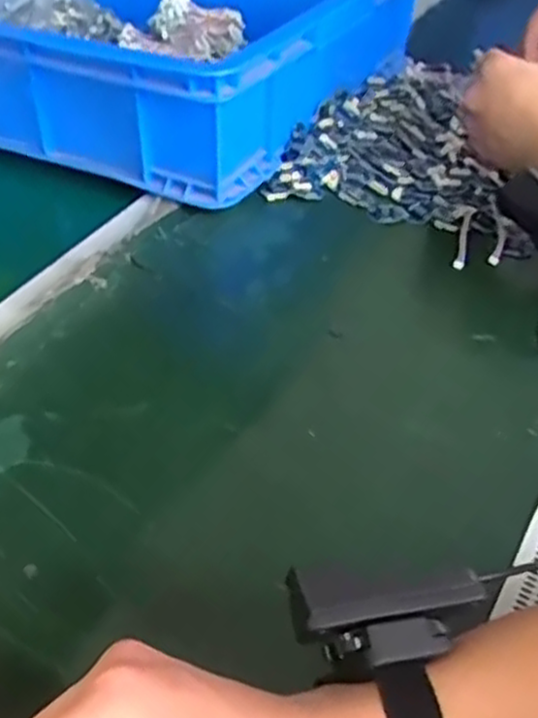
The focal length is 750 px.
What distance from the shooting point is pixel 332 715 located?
0.872 ft

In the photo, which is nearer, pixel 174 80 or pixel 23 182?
pixel 174 80

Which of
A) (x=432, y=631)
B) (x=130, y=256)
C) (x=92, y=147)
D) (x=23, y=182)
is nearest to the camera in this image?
(x=432, y=631)

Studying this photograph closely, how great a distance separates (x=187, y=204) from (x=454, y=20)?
565 mm

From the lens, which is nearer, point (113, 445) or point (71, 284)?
point (113, 445)

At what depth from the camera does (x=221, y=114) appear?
60.9 cm

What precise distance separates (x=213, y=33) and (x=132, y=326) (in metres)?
0.502

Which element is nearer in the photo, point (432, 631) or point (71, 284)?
point (432, 631)

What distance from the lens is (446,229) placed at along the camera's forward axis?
0.675 meters

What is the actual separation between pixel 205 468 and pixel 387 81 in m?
0.582

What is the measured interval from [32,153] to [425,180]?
0.367 m

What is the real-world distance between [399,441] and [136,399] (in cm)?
17.1

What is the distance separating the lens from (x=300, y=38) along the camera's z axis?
2.204 feet

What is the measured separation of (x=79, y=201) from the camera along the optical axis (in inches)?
30.83

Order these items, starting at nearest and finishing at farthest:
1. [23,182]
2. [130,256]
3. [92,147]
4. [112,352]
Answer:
[112,352] → [130,256] → [92,147] → [23,182]

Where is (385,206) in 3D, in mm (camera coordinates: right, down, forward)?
(100, -132, 694)

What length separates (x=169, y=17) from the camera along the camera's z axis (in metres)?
0.883

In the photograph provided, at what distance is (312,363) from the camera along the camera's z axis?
1.738 feet

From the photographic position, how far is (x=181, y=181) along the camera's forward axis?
0.661 m

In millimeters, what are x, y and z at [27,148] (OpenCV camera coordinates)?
(-235, -202, 734)

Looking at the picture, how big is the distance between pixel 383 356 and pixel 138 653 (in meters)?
0.324

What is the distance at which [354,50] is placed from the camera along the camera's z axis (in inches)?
31.62

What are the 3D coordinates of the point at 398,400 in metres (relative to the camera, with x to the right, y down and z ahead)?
(0.086, 0.029, 0.515)
